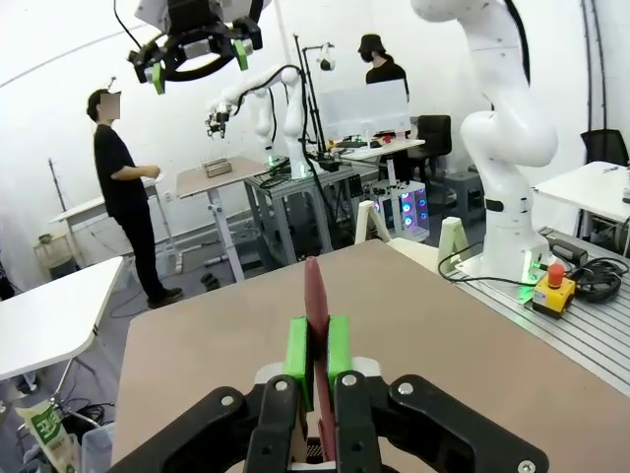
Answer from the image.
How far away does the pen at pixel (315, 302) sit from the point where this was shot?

14.2 cm

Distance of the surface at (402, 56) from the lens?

377.2 cm

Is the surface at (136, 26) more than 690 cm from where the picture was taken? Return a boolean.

False

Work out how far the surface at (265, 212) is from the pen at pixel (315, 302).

289.8 cm

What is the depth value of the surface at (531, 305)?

69.1 cm

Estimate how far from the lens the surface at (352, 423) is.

8.9 cm

